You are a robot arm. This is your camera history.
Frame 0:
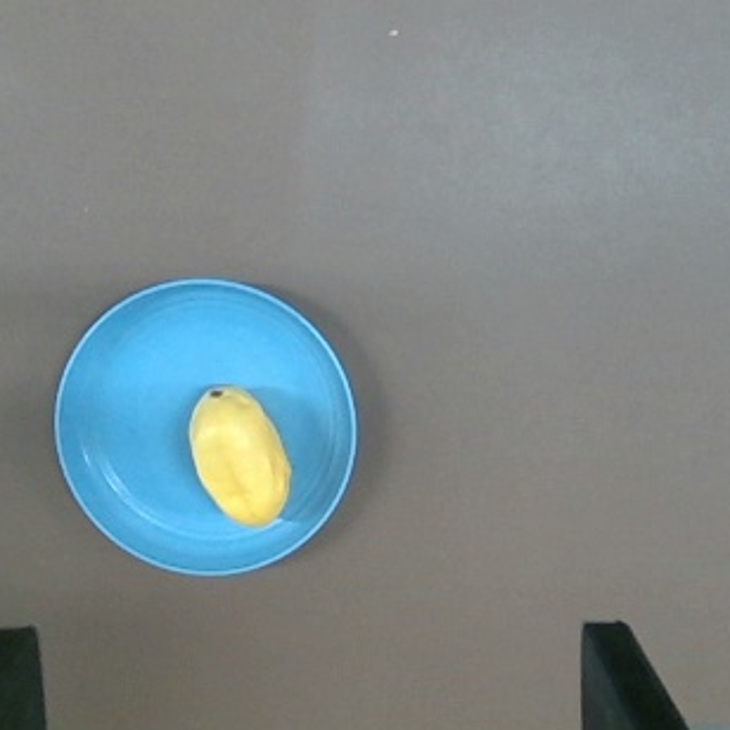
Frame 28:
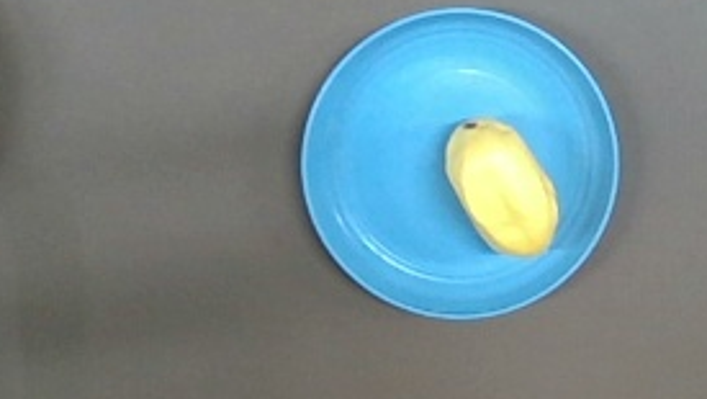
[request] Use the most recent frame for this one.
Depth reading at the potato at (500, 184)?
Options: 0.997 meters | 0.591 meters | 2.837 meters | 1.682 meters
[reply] 0.591 meters
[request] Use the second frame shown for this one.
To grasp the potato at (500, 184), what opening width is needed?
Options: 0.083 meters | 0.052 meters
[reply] 0.052 meters
